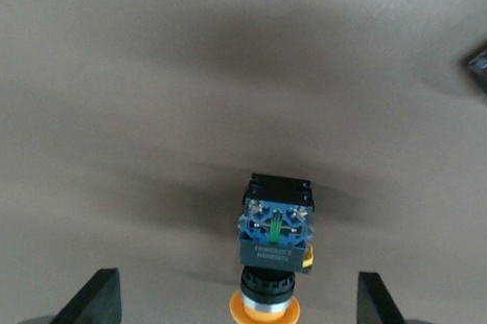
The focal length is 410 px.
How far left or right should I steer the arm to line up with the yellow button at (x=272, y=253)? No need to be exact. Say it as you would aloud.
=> Right: thirteen millimetres.
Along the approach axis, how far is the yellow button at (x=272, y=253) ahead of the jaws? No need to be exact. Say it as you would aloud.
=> Thirty-eight millimetres.
